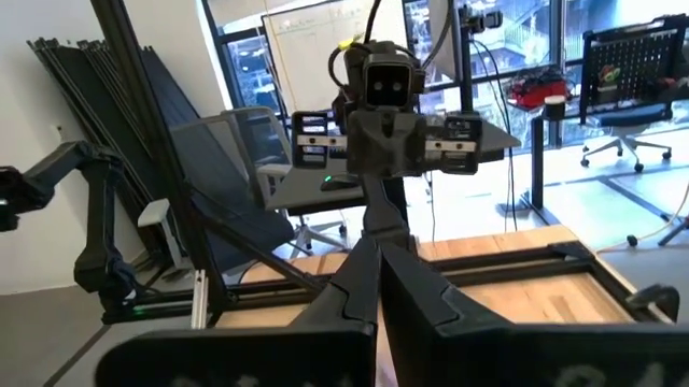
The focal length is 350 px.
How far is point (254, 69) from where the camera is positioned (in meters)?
3.433

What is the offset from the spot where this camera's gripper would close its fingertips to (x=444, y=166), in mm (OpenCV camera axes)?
(80, -45, 231)

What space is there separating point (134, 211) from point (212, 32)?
182.8 cm

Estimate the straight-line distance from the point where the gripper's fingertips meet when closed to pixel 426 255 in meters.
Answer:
0.703

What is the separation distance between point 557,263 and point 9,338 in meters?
3.189

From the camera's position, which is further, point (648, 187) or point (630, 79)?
point (648, 187)

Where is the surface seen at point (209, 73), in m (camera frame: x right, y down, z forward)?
(-1.342, -1.137, 3.290)

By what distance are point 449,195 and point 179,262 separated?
2198 mm

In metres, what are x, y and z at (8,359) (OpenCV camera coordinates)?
(-2.038, 0.988, 2.066)

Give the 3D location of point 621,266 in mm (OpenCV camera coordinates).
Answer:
(1465, 394, 1872)

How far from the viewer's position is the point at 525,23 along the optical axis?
313.3 cm

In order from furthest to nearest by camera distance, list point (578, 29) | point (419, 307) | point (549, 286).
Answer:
point (578, 29) → point (549, 286) → point (419, 307)

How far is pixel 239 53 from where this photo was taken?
3425mm

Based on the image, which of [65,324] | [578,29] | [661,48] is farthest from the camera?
[578,29]

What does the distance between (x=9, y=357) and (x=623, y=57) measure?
3.908 metres

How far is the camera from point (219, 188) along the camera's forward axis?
2.005 meters

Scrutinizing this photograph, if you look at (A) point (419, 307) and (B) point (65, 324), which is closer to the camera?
(A) point (419, 307)

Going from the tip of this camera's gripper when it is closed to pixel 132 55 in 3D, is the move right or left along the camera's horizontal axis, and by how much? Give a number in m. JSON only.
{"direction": "left", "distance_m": 0.361}

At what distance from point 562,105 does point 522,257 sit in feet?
5.671

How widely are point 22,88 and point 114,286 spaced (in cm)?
245.3

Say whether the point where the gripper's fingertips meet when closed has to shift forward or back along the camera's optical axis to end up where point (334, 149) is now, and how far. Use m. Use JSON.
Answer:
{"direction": "forward", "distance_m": 0.235}

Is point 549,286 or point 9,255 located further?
point 9,255

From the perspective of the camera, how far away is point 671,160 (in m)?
2.929

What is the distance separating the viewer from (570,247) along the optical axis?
0.685m

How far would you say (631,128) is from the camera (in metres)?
2.977

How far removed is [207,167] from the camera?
6.533ft

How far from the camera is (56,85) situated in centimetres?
241.7
